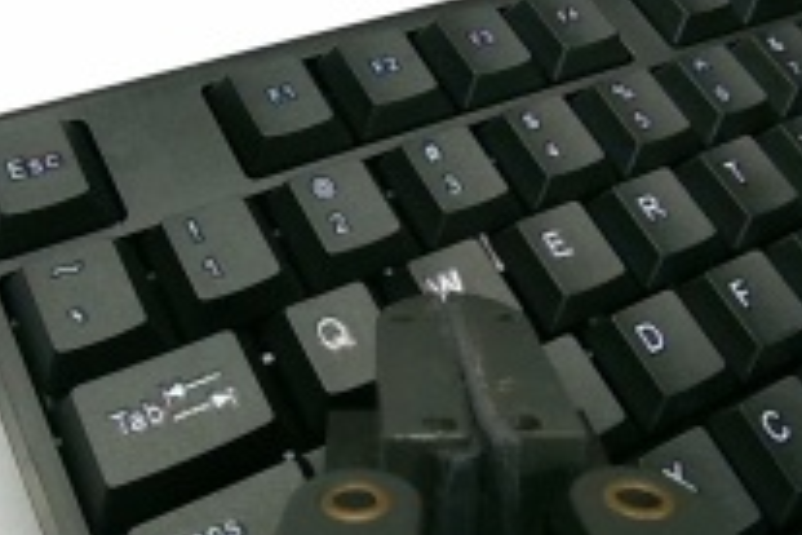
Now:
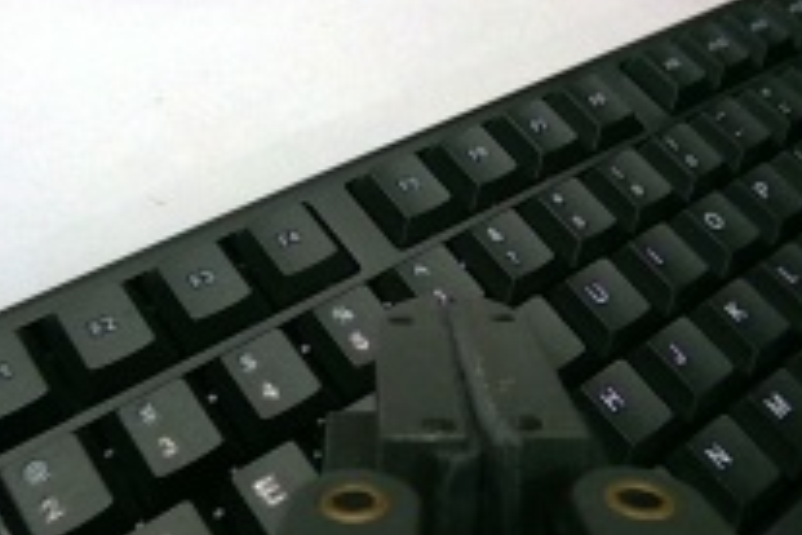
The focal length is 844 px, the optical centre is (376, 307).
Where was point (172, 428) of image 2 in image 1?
[457, 169]
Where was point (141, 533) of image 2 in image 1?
[431, 259]
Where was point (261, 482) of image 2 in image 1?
[549, 233]
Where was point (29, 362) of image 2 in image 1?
[312, 87]
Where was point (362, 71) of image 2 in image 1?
out of view
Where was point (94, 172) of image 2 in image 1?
out of view
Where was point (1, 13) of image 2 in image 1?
out of view
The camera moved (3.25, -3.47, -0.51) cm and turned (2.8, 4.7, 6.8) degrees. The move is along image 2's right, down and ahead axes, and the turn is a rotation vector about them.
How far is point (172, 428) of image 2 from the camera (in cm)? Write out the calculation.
Same point in image 1: (457, 169)
Lens distortion: small
Without the rotation = (457, 169) rotated by (-2.8, -4.7, -6.8) degrees = (373, 207)
Disparity in y = 207 − 428 = -221 px
Pixels from centre = 207 − 307 = -100 px
Depth = (focal length × move down − pixels from centre × move ahead) / disparity = (844 × (-3.47) − (-100) × (-0.51)) / (-221) = (-2928.68 − 51) / (-221) = -2979.68 / (-221) = 13.5 cm
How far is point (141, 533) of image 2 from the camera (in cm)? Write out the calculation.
Same point in image 1: (431, 259)
Lens distortion: small
Without the rotation = (431, 259) rotated by (-2.8, -4.7, -6.8) degrees = (358, 298)
Disparity in y = 298 − 533 = -235 px
Pixels from centre = 298 − 307 = -9 px
Depth = (focal length × move down − pixels from centre × move ahead) / disparity = (844 × (-3.47) − (-9) × (-0.51)) / (-235) = (-2928.68 − 4.59) / (-235) = -2933.27 / (-235) = 12.5 cm
